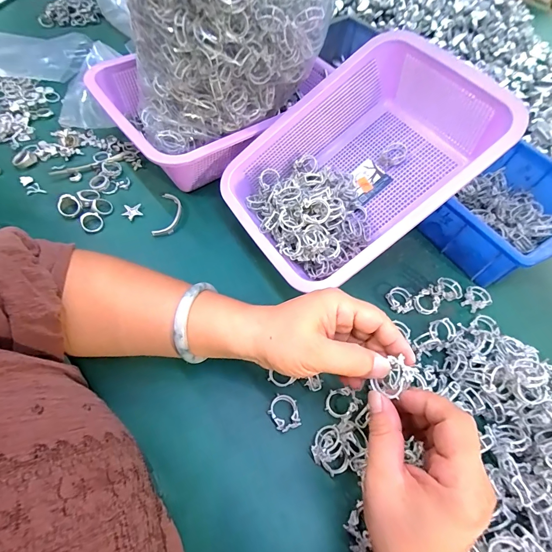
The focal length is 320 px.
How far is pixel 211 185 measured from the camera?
43.1 cm

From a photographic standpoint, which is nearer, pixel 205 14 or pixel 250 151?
pixel 205 14

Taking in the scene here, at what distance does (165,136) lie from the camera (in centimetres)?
37.3

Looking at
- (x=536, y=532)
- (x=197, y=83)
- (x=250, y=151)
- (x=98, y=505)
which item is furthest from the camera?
(x=250, y=151)

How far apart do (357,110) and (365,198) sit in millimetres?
112

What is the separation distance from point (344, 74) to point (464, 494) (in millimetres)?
387

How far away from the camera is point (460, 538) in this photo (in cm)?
16.7

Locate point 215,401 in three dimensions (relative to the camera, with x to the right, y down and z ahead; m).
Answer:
(-0.056, 0.117, 0.299)

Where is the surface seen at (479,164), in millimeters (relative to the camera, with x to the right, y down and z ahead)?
(180, -98, 285)

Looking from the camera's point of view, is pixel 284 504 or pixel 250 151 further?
pixel 250 151

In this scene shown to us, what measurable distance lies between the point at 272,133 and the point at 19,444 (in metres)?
0.341

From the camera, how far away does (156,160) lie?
1.108 feet

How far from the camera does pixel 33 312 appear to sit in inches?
8.75

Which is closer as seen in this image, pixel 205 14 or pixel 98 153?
pixel 205 14

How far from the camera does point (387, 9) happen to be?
0.628 meters

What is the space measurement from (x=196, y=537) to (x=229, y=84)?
1.343 feet

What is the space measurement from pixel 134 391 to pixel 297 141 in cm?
32.3

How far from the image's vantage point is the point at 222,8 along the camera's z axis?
268mm

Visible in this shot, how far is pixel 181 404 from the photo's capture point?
0.297 m

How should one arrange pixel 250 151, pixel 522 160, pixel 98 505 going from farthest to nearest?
pixel 522 160 → pixel 250 151 → pixel 98 505

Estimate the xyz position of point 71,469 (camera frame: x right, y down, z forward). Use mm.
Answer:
(-111, 105, 175)

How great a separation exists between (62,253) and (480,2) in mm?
806

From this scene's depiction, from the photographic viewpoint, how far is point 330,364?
21.8 cm
